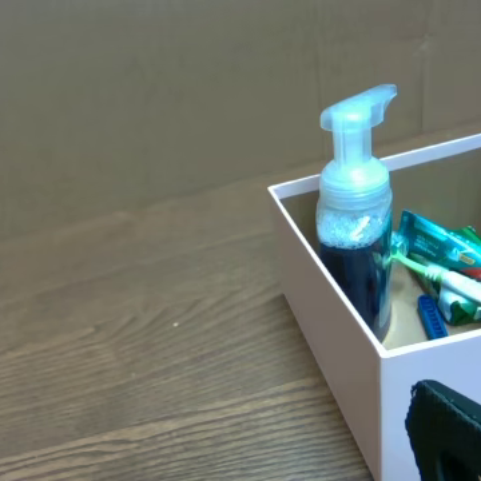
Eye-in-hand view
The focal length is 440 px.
Would the gripper still be short of the pump bottle after advancing 0.12 m in the direction it points? Reply YES or NO. -> YES.
Does the pump bottle appear on the right-hand side relative to the gripper? Reply YES or NO. -> YES.
